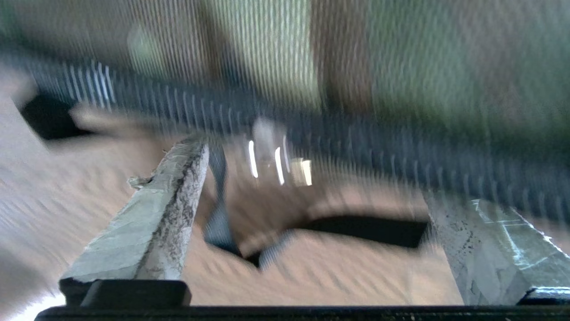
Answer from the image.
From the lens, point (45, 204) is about 40.0 cm away.
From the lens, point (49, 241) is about 42.1 cm away.
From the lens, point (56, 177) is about 37.0 cm away.
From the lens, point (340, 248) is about 22.8 cm away.
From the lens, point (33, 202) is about 41.1 cm away.
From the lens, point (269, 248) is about 25.7 cm away.
